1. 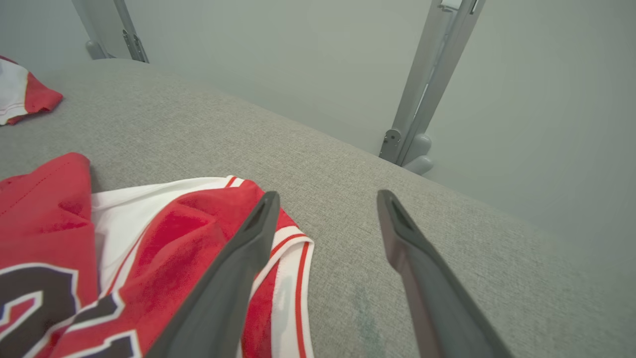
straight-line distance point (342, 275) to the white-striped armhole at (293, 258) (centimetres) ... 3.4
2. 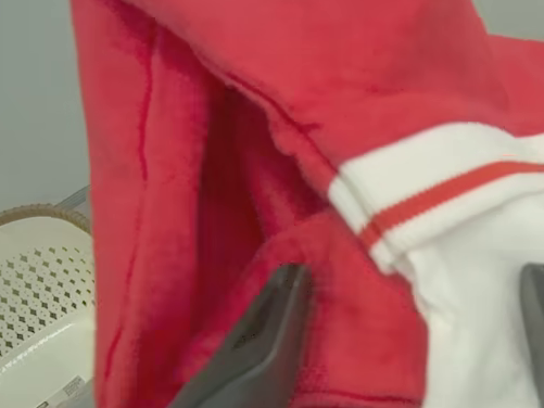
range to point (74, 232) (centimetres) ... 60.2
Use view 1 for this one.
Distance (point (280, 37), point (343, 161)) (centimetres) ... 44.3
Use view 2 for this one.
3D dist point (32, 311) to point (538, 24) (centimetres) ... 64.6
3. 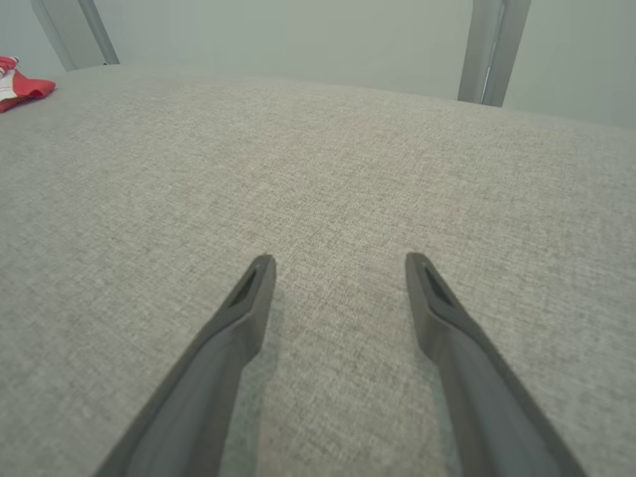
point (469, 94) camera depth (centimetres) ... 50.7
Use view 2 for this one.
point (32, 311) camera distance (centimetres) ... 62.1
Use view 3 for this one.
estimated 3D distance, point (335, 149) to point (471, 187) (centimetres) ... 7.6
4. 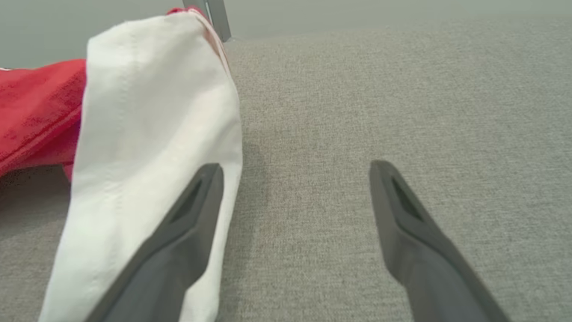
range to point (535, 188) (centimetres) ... 19.7
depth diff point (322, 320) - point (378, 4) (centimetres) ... -46.8
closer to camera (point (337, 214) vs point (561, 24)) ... point (337, 214)
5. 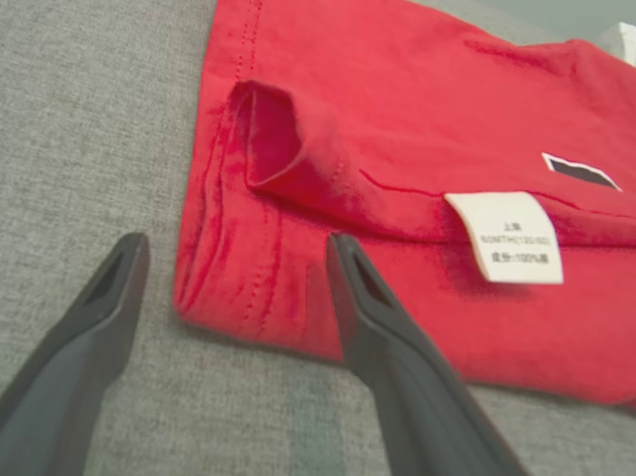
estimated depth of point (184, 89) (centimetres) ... 13.7
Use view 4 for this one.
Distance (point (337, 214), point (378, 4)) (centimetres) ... 54.2
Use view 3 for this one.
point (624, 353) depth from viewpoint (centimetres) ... 8.7
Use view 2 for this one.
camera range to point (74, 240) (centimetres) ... 60.5
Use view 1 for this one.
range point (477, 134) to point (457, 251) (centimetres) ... 36.0
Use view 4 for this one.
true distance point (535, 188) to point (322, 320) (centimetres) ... 13.5
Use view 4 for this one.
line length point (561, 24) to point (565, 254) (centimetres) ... 28.4
